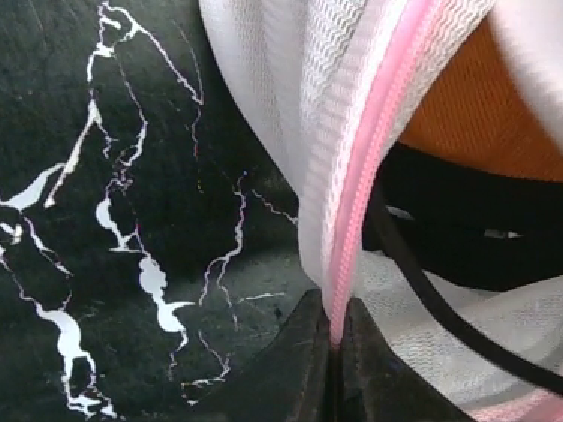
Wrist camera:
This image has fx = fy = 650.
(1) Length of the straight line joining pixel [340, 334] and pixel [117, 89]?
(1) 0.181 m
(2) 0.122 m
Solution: 2
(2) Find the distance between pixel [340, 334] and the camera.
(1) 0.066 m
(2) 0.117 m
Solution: 2
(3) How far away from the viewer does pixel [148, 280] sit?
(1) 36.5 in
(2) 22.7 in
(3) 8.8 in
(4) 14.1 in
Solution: 3
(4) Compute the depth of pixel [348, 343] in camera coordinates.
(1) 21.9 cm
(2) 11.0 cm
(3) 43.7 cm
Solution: 2
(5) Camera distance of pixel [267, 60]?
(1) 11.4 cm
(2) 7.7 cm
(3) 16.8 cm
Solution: 3
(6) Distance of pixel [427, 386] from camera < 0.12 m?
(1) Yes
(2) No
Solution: 1
